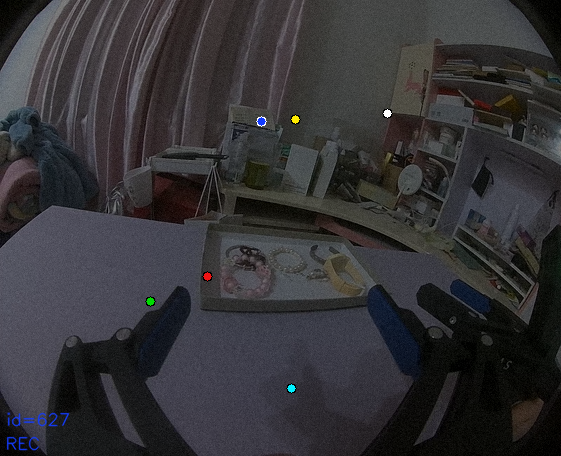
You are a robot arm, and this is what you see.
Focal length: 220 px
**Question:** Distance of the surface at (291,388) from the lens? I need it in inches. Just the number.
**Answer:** 6.8

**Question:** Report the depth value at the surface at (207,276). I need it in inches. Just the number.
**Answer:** 11.6

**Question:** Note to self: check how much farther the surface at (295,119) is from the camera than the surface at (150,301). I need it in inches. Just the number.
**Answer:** 30.9

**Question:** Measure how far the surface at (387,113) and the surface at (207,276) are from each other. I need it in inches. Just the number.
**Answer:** 54.1

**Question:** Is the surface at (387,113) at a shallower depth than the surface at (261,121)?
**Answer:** no

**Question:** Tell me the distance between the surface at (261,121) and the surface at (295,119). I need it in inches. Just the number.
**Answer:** 11.2

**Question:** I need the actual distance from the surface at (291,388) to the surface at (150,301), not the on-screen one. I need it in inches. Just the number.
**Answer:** 7.6

